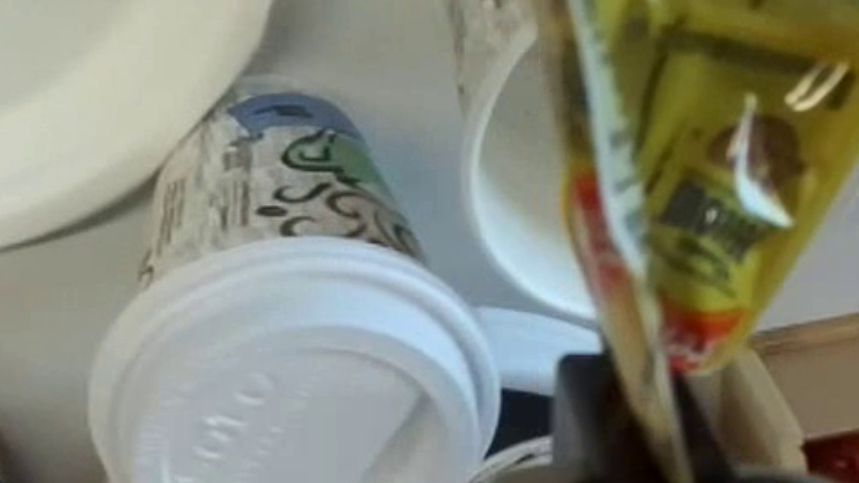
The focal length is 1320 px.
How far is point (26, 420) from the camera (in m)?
0.423
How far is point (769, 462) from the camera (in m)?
0.418
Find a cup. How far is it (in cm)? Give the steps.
Location: (289, 393)
Edges: (97, 449), (416, 249)
Size in pixels = sqrt((416 - 97)**2 + (449 - 249)**2) = 377 px
Physical size ~ 8.1 cm
Depth = focal length * physical size / size in pixels = 1320 * 8.1 / 377 = 28.4 cm
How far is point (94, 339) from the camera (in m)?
0.408
